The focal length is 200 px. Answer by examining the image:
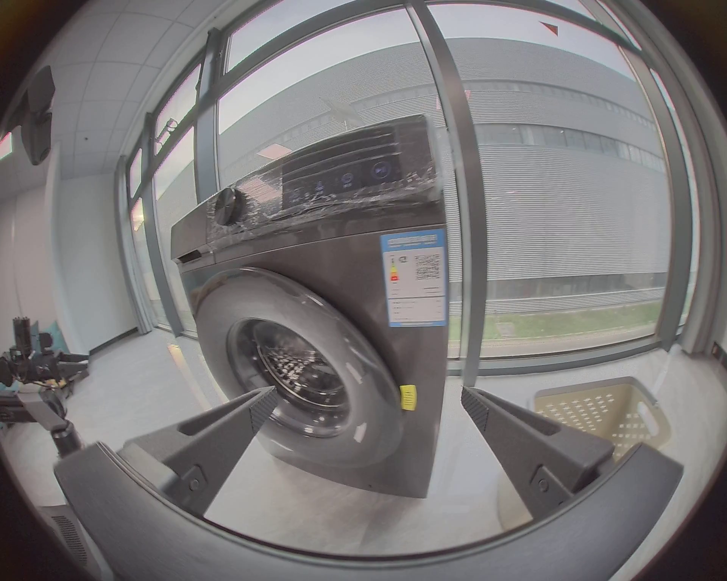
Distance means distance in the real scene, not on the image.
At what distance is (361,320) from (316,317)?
6.4 cm

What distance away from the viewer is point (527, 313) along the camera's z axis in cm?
72.6

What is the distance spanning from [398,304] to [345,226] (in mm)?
107

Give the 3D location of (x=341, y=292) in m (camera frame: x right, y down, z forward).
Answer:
(-0.029, 0.003, 0.243)

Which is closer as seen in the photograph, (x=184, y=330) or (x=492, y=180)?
(x=492, y=180)

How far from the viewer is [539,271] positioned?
0.645 meters

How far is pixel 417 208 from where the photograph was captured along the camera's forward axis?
186 mm

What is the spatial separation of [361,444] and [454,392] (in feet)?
2.012

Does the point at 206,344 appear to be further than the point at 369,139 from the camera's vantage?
Yes

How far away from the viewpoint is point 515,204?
0.597 meters

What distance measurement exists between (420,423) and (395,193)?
330 mm

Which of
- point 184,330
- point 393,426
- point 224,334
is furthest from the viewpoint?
point 184,330

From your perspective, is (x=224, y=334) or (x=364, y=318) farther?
(x=224, y=334)

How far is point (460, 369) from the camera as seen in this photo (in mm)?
853

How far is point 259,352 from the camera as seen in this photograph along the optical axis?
45.5 cm

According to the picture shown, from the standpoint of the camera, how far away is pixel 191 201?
115.9 cm

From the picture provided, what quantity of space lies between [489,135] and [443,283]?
75.7 centimetres

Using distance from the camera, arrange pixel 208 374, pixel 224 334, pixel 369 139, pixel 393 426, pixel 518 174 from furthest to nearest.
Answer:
pixel 208 374
pixel 518 174
pixel 224 334
pixel 393 426
pixel 369 139

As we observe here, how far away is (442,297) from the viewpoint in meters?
0.207

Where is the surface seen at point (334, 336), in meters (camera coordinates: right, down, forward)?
(-0.040, 0.063, 0.264)

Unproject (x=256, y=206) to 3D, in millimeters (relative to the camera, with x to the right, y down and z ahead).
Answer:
(-148, -115, 237)

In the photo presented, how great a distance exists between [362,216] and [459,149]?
2.030 ft

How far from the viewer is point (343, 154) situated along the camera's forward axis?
0.190 metres
